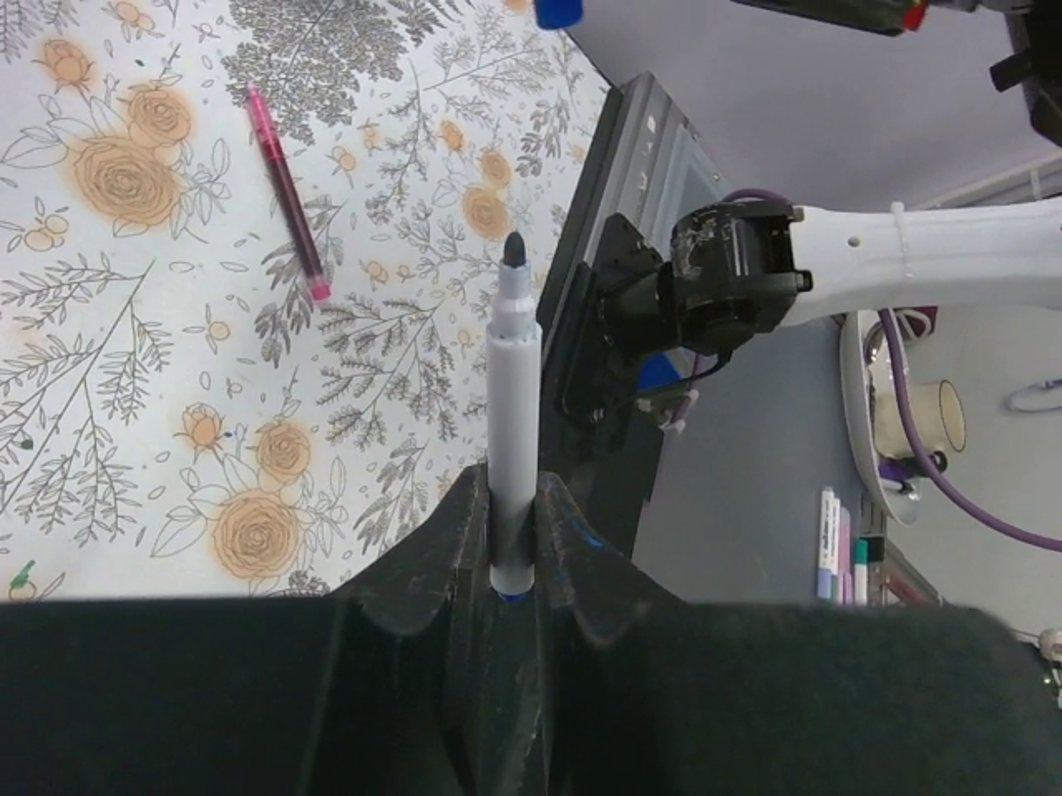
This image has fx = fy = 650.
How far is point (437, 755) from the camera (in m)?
0.068
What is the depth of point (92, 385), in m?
0.267
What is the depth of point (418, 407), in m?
0.375
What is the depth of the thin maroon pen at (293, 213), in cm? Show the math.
True size ~ 12.2 cm
Edges: (249, 83), (323, 299)
Size in pixels = sqrt((323 - 249)**2 + (299 - 83)**2) = 228 px
Depth = focal length * true size / size in pixels = 650 * 12.2 / 228 = 34.8 cm
